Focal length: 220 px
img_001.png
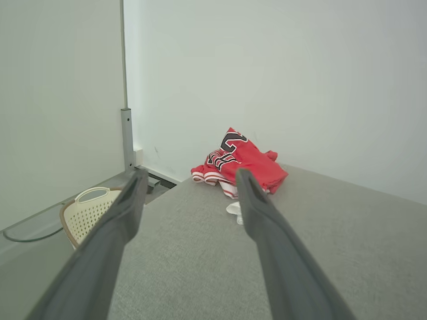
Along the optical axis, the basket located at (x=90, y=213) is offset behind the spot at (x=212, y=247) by 39.7 centimetres.
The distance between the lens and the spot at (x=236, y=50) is 73.6 centimetres.
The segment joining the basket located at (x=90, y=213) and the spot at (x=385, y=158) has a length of 91.8 centimetres.
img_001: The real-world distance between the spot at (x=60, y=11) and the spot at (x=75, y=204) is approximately 62.6 centimetres.
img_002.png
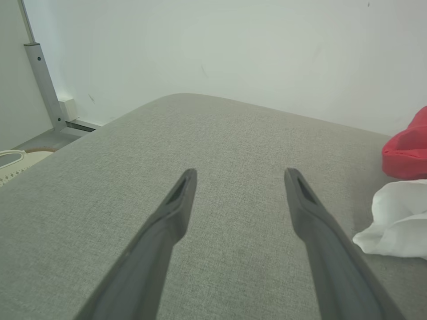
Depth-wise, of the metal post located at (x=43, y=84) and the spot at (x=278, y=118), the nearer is the spot at (x=278, y=118).
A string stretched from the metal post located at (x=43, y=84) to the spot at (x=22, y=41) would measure 13.6 centimetres.
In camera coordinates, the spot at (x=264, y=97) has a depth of 64.6 centimetres.
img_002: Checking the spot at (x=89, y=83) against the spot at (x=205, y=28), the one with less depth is the spot at (x=205, y=28).
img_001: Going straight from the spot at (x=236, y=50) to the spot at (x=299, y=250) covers 77.7 centimetres.
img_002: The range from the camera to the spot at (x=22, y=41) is 72.7 centimetres.
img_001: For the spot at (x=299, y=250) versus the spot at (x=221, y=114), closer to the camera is the spot at (x=299, y=250).
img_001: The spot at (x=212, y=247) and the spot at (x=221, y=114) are 59.6 centimetres apart.
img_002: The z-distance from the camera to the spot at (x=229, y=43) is 61.4 centimetres.
